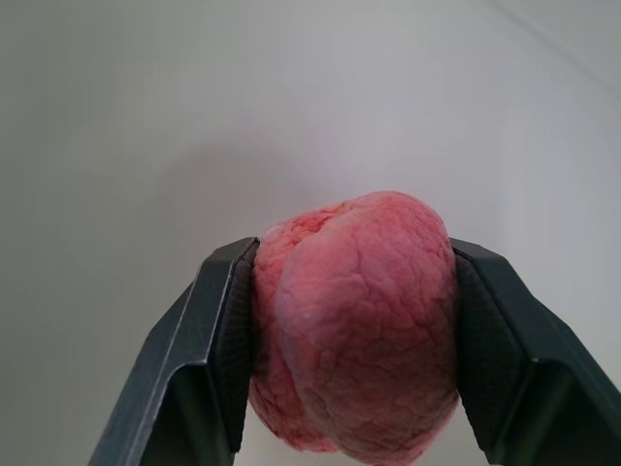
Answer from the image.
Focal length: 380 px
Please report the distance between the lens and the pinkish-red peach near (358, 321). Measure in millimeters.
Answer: Approx. 65mm.
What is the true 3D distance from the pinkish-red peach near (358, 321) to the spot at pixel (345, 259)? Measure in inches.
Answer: Approx. 0.4in.
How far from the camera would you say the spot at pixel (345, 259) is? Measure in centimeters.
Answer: Approx. 6.8cm.
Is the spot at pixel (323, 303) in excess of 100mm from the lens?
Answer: No.
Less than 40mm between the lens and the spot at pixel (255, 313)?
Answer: No.
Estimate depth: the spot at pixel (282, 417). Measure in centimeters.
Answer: Approx. 7.7cm.
